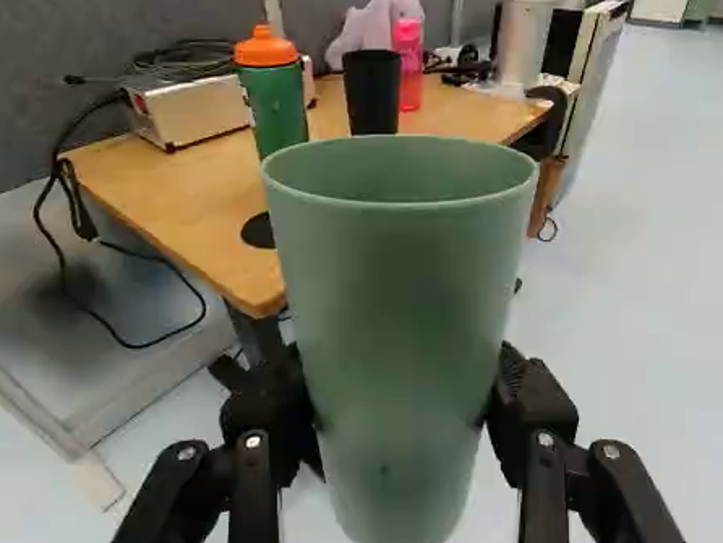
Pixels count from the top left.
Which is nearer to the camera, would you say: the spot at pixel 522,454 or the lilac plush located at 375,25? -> the spot at pixel 522,454
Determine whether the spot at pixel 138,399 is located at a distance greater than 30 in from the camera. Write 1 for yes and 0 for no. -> 1
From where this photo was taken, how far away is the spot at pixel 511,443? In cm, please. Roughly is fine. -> 13 cm
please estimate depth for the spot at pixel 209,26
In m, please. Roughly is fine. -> 0.85 m
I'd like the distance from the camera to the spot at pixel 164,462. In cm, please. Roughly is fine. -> 12 cm
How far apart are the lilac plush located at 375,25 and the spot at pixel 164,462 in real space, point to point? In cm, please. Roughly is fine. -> 106 cm
